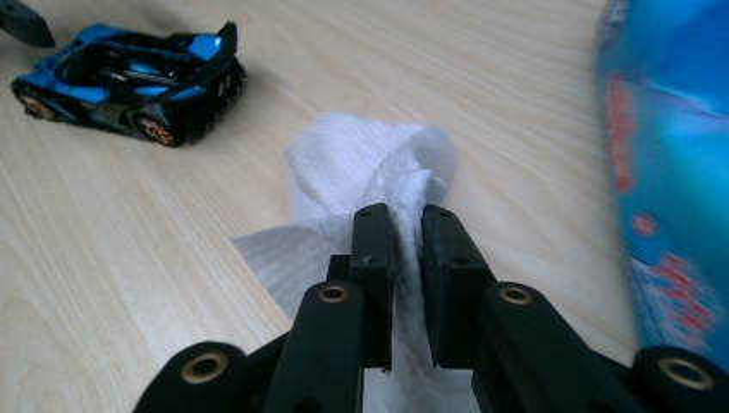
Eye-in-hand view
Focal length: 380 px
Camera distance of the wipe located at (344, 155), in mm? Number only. 179
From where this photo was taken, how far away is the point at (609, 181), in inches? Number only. 6.1
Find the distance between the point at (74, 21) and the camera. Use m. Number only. 0.300
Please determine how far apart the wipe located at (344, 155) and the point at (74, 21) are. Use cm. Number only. 28.4
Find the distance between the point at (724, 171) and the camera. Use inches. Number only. 3.7
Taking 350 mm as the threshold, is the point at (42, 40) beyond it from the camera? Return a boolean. false
